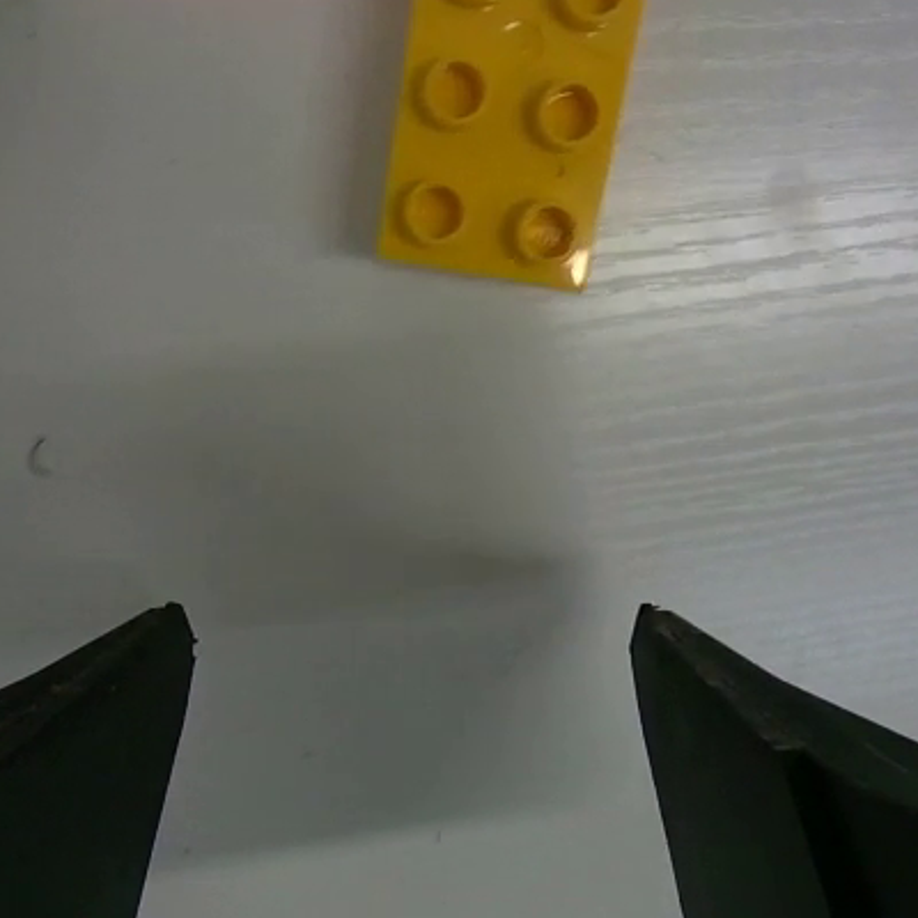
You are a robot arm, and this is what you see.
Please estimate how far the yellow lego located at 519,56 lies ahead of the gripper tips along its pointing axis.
4.5 cm
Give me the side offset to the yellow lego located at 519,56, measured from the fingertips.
1.7 cm to the right
